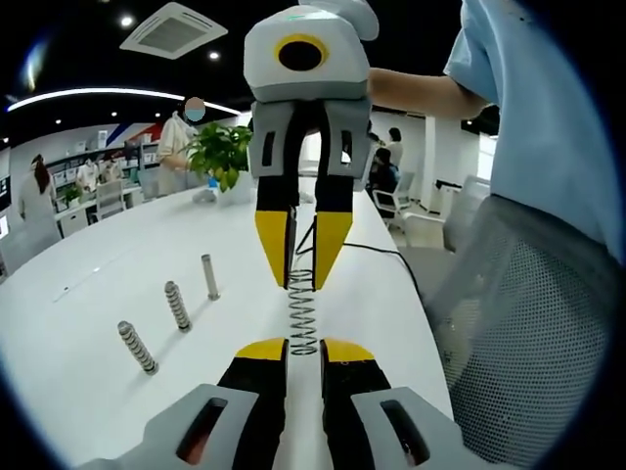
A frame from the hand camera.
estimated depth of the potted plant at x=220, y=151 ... 61 centimetres
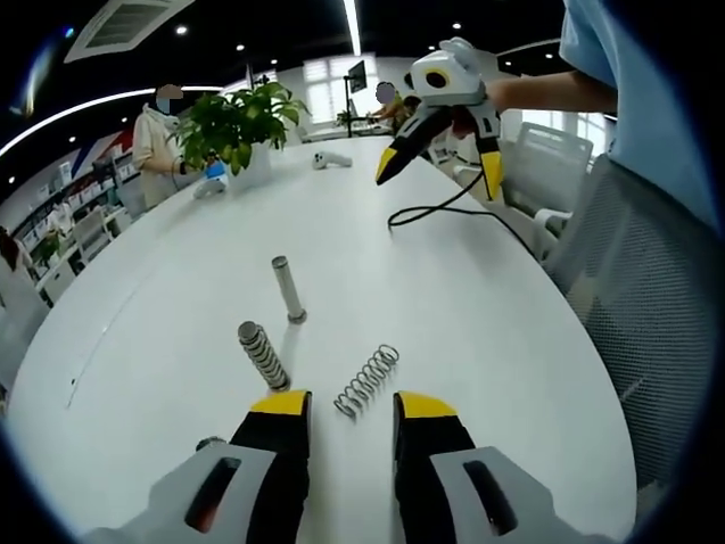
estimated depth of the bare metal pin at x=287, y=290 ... 17 centimetres
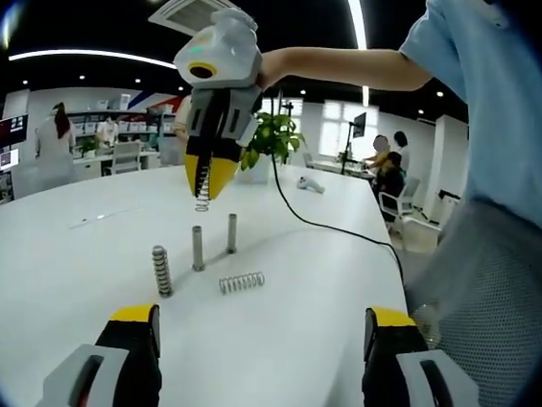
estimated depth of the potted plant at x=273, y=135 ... 75 centimetres
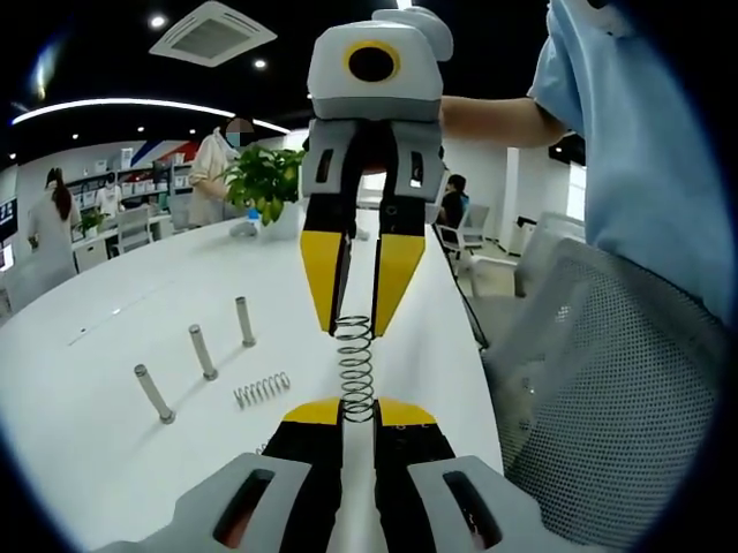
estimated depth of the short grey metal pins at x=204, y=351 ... 19 centimetres
